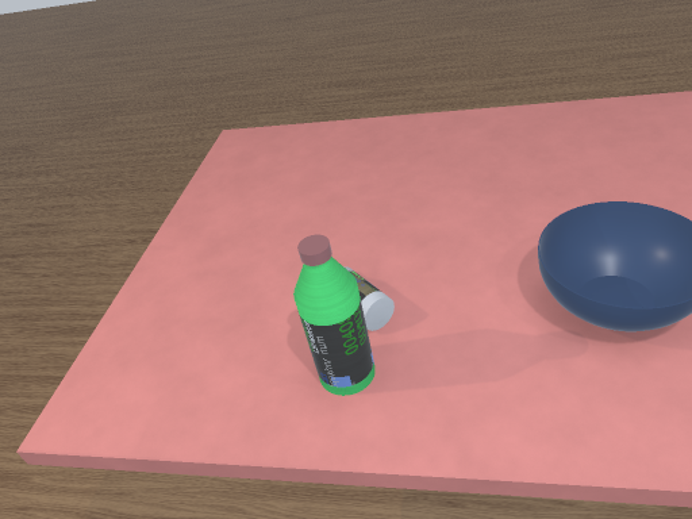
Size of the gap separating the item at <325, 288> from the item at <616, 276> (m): 0.198 meters
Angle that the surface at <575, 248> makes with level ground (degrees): 52°
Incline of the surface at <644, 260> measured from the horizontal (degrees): 41°
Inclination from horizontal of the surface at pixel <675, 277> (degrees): 43°
